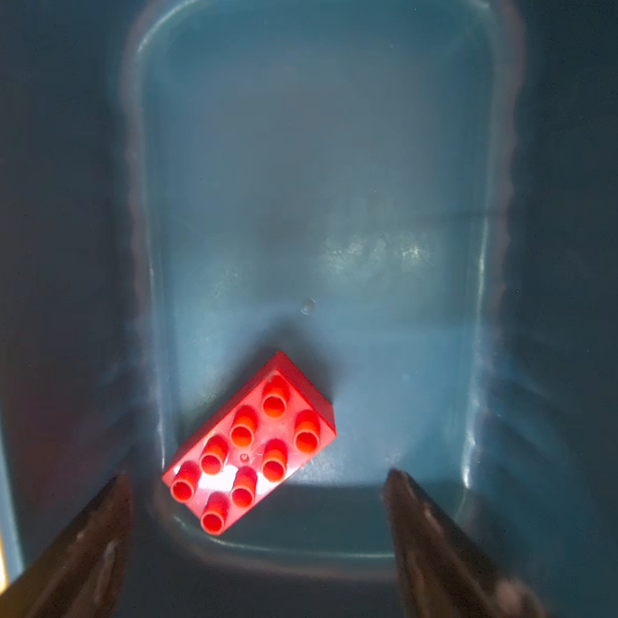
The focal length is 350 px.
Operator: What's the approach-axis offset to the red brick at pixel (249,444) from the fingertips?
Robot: Projected onto the approach axis, the distance from the fingertips to the red brick at pixel (249,444) comes to 0.025 m.
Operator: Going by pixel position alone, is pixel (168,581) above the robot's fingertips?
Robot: No.
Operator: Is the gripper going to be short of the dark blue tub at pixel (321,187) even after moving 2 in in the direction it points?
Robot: yes
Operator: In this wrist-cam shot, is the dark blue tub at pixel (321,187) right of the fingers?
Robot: yes
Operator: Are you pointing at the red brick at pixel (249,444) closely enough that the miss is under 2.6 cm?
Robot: yes
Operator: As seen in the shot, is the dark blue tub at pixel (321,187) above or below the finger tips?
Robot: In the shot, the dark blue tub at pixel (321,187) is above the finger tips.
